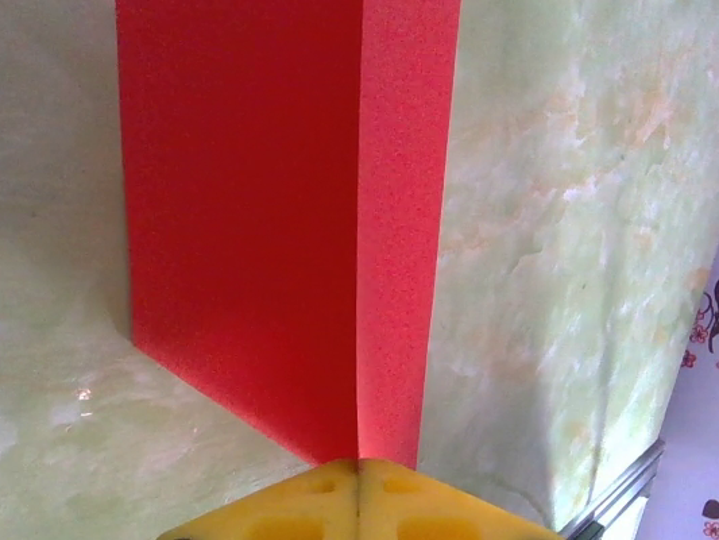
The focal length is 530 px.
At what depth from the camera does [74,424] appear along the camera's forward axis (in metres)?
0.108

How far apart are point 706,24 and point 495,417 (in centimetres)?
27.8

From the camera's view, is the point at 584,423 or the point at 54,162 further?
the point at 584,423

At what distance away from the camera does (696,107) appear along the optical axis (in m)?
0.364

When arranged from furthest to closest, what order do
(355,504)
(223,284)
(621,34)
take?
(621,34) > (223,284) > (355,504)

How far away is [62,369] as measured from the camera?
0.339ft

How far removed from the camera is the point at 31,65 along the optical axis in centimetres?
8.8

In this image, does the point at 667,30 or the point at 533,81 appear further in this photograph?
the point at 667,30

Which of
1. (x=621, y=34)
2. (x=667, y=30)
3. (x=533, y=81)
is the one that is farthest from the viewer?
(x=667, y=30)

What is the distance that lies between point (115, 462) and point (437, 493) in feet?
0.258

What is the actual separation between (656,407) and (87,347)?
0.571 metres

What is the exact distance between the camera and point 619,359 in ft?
1.284

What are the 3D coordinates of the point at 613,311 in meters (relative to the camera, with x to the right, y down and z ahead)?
(0.166, 0.027, 0.347)

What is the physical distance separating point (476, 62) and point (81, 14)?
0.123 meters

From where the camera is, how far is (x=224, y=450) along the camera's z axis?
0.138 metres

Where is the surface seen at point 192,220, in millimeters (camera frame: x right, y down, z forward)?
(-30, -9, 94)

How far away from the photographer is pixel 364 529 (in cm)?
6.6

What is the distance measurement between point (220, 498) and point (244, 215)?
0.092 m

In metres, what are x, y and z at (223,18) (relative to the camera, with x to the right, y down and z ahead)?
(-0.021, -0.039, 0.082)

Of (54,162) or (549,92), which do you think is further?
(549,92)

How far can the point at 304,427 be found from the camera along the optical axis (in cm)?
9.0

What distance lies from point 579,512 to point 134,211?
44.4 centimetres

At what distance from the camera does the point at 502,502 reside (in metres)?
0.295
